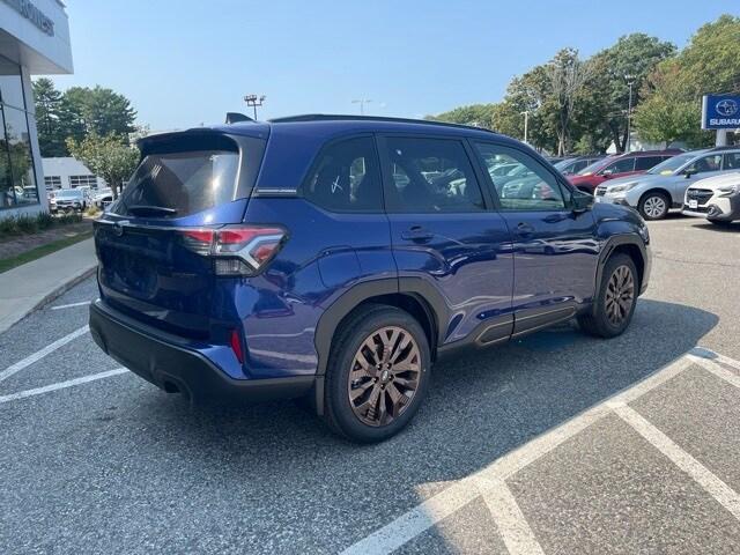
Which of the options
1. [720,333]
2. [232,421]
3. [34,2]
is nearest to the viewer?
[232,421]

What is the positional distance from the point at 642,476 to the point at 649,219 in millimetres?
13176

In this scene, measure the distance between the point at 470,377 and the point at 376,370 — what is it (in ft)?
4.23

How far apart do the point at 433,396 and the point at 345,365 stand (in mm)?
1124

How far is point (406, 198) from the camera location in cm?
335

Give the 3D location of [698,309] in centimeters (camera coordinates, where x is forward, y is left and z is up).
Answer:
(595, -346, -33)

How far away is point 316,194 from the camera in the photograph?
2951mm

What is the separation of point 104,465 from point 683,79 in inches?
2186

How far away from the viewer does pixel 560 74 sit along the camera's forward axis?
173 feet

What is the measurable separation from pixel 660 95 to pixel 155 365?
175 feet

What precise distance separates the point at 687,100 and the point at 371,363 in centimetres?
5336

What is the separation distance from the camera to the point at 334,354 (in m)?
3.01

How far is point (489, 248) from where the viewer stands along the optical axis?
12.0 ft

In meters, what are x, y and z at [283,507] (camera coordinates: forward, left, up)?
(2.68, 0.41, -1.09)

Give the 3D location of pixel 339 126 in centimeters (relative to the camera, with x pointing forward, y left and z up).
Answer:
(321, 17, 86)

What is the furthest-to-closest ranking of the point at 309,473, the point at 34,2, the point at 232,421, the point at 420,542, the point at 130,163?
the point at 130,163
the point at 34,2
the point at 232,421
the point at 309,473
the point at 420,542

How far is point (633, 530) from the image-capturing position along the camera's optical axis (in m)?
2.47

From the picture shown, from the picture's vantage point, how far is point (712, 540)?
2395mm

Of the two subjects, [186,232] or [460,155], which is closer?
[186,232]

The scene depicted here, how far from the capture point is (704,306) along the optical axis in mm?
6043

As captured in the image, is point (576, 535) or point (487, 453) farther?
point (487, 453)

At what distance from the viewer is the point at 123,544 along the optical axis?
2.44 metres
